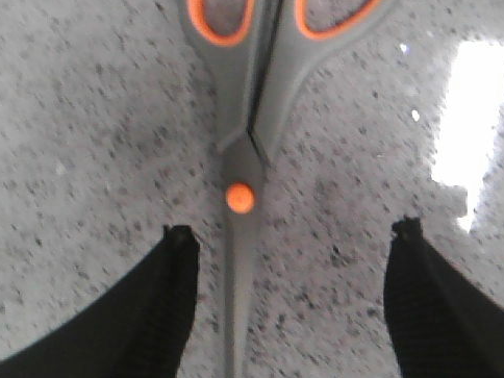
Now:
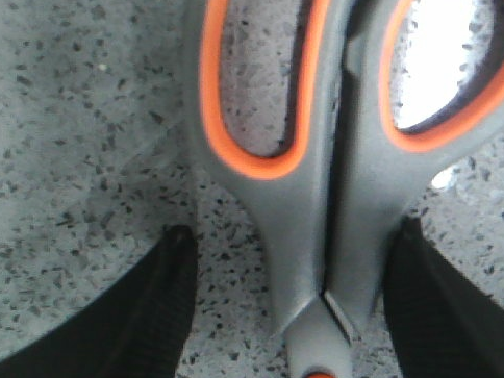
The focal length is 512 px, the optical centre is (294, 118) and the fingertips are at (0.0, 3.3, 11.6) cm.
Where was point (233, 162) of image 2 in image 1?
[203, 33]
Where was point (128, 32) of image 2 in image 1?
out of view
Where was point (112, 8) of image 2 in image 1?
out of view
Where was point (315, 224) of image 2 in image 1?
[248, 81]
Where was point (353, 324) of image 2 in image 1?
[266, 155]
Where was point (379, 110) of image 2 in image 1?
[294, 8]
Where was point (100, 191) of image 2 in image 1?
[121, 52]
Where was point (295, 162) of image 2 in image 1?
[239, 37]
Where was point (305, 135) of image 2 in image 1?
[248, 20]
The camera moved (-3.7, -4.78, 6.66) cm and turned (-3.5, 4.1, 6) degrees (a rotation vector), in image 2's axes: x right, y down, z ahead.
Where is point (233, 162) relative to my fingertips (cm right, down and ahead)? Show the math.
Match in image 1: (203, 33)
Lens distortion: small
Corrected for the turn = (203, 33) rotated by (3.5, -4.1, -6) degrees = (153, 11)
Disparity in y = 11 − 162 = -151 px
Pixels from centre = 11 − 118 = -107 px
Depth = (focal length × move down − pixels from centre × move ahead) / disparity = (512 × (-4.78) − (-107) × 6.66) / (-151) = (-2447.36 − (-712.62)) / (-151) = -1734.74 / (-151) = 11.5 cm
Right of the camera = (x − centre x) × depth / focal length = (233 − 294) × 11.5 / 512 = -1.4 cm
Down from the camera = (y − centre y) × depth / focal length = (162 − 118) × 11.5 / 512 = 1.0 cm
Offset = (right, down, depth) − fingertips = (-1.4, 1.0, 11.5) − (0.0, 3.3, 11.6) = (-1.4, -2.3, -0.1) cm
Would closing now pinch that exact spot? no
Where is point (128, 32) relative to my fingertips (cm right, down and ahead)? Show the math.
Match in image 1: out of view, so can't triangulate
Depth ≈ 12.0 cm
Right of the camera = (x − centre x) × depth / focal length = (128 − 294) × 12.0 / 512 = -3.9 cm
Down from the camera = (y − centre y) × depth / focal length = (32 − 118) × 12.0 / 512 = -2.0 cm
Offset = (right, down, depth) − fingertips = (-3.9, -2.0, 12.0) − (0.0, 3.3, 11.6) = (-3.9, -5.3, 0.4) cm
Would closing now pinch that exact spot? no
